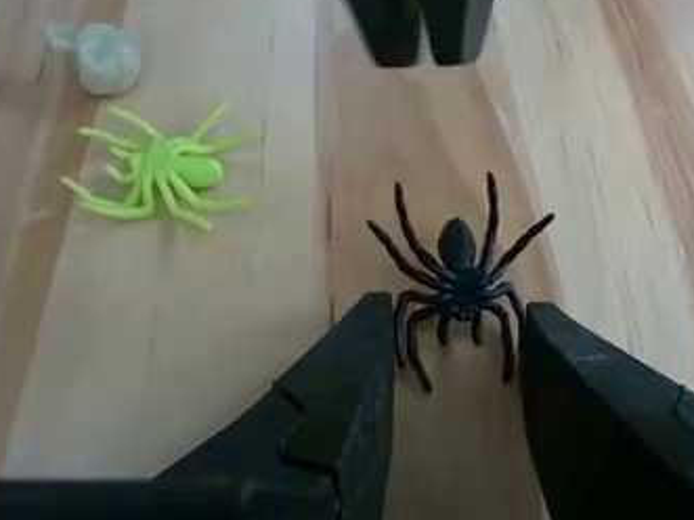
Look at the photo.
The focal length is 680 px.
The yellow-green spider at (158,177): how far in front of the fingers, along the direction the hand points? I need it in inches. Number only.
0.9
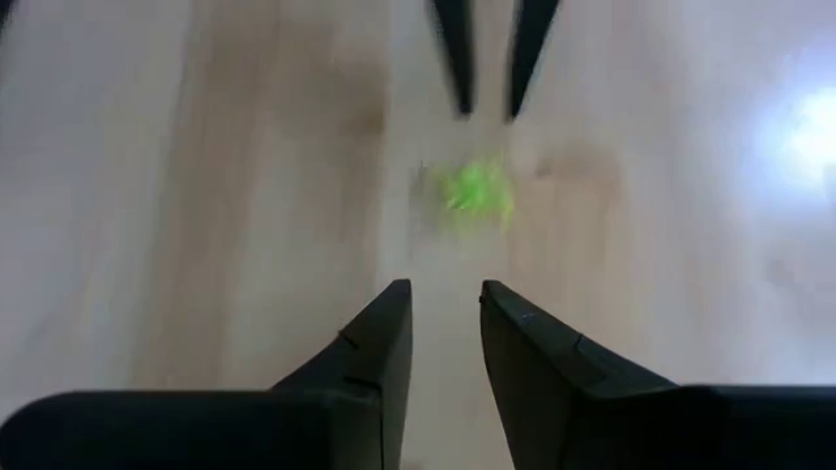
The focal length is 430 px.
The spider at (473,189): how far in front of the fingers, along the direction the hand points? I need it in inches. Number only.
2.0
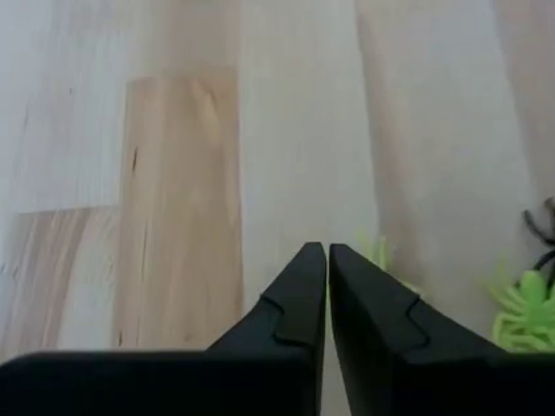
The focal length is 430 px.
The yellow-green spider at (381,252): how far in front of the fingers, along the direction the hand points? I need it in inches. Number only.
0.7
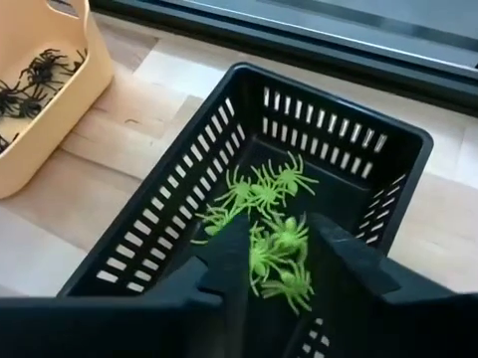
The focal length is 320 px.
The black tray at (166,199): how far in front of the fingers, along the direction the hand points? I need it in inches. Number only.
2.3
